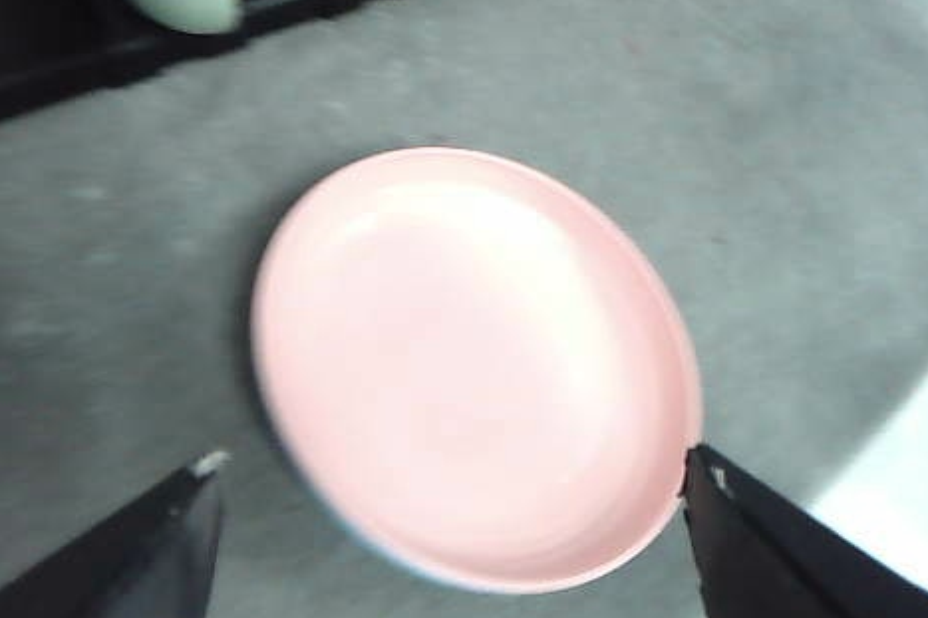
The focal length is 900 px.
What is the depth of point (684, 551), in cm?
40.5
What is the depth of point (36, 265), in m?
0.366
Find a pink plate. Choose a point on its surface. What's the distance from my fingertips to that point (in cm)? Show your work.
Where the fingertips would meet: at (463, 478), depth: about 12.3 cm
Pink plate: at (477, 368), depth: about 40.7 cm
Forward = object depth - fingertip depth = 40.7 - 12.3 = 28.4 cm
Right of the fingertips: about 0.9 cm
Down from the fingertips: about 1.9 cm
Total distance = sqrt(forward^2 + right^2 + down^2) = sqrt(28.4^2 + 0.9^2 + 1.9^2) = 28.5 cm
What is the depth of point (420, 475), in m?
0.374
